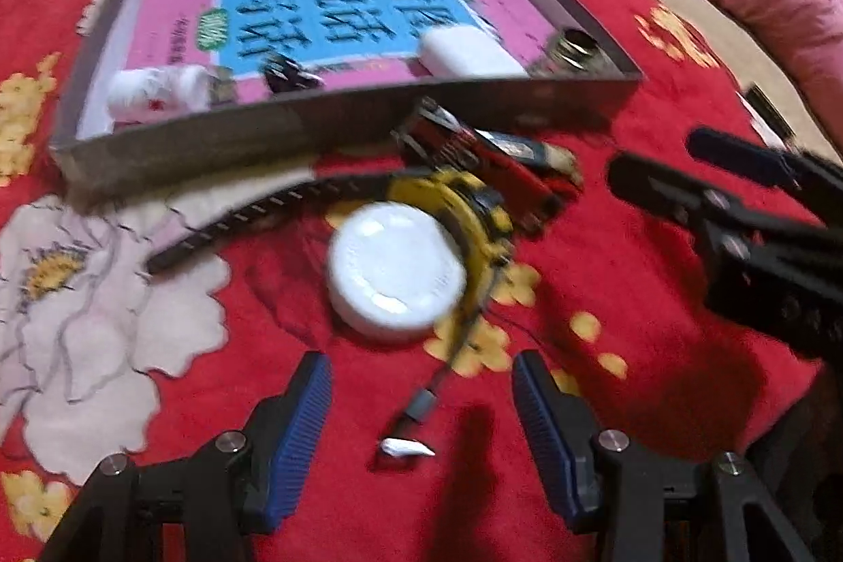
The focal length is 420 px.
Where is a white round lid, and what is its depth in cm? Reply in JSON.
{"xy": [397, 274], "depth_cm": 14.7}
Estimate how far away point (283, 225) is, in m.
0.16
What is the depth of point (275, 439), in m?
0.08
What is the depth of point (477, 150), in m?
0.16
